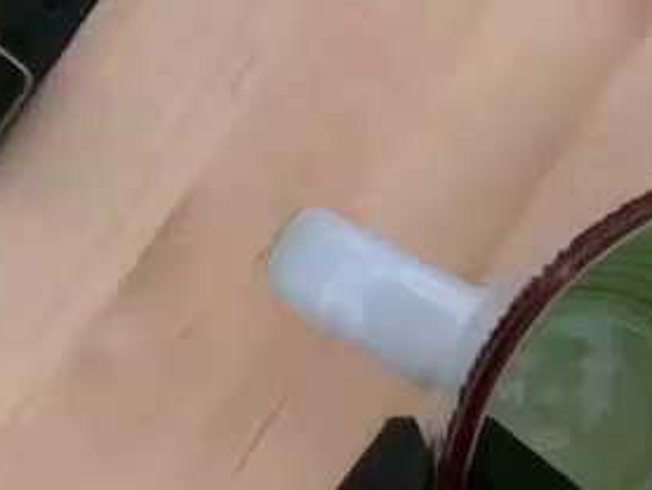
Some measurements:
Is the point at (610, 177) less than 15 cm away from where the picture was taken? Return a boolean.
false
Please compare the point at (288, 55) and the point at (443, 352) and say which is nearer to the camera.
the point at (443, 352)
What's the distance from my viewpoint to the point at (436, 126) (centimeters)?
25.1 cm
